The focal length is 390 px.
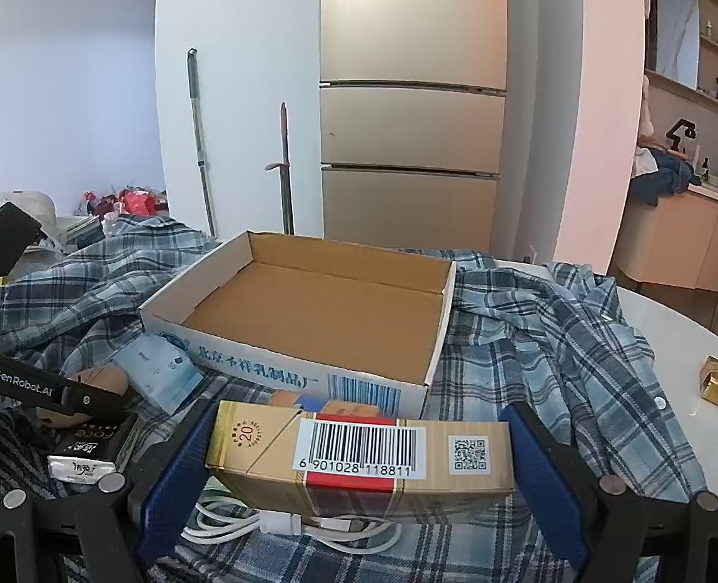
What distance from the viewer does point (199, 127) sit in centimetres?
155.6

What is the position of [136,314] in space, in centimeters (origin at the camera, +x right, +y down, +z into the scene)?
(-22.9, 2.3, 34.8)

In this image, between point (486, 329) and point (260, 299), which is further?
point (260, 299)

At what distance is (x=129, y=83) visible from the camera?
8.237 feet

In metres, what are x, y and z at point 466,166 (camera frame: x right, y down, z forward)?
(0.305, -0.357, 1.029)

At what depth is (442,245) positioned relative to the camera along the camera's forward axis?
115.3cm

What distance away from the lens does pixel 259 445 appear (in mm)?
99

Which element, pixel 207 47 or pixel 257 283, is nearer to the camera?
pixel 257 283

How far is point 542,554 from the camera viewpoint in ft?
0.475

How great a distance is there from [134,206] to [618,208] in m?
3.044

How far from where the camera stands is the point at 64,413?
159 mm

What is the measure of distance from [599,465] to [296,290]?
1.042 ft

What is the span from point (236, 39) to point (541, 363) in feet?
5.575

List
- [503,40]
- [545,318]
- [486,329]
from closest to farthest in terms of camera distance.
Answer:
[545,318] → [486,329] → [503,40]

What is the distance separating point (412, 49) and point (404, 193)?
0.422m

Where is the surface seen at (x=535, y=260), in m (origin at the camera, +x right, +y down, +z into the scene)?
(0.683, -0.122, 1.383)

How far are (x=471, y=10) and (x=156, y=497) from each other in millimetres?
1147

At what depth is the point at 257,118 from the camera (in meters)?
1.516

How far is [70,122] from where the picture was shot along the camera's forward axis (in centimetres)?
207.6

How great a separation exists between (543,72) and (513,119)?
25.0 centimetres

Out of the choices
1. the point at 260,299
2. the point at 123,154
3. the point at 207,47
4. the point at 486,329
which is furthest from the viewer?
the point at 123,154

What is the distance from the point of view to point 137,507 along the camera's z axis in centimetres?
6.0

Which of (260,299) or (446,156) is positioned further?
(446,156)
